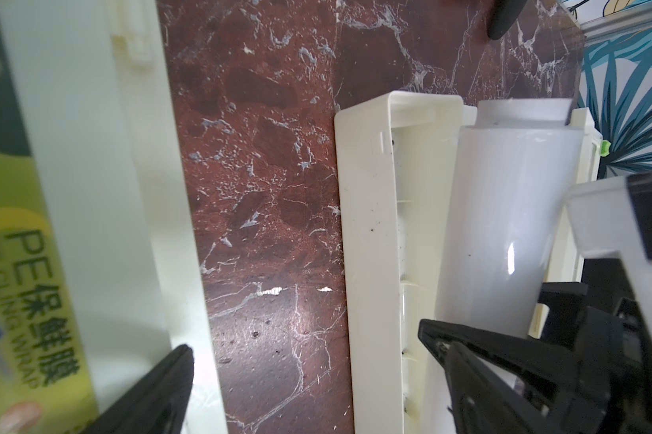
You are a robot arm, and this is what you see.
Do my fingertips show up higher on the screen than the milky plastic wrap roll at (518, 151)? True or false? False.
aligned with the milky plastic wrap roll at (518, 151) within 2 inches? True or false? False.
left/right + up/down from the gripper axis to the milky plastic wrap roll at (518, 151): 3.9 inches right and 2.0 inches up.
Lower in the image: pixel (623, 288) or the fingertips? The fingertips.
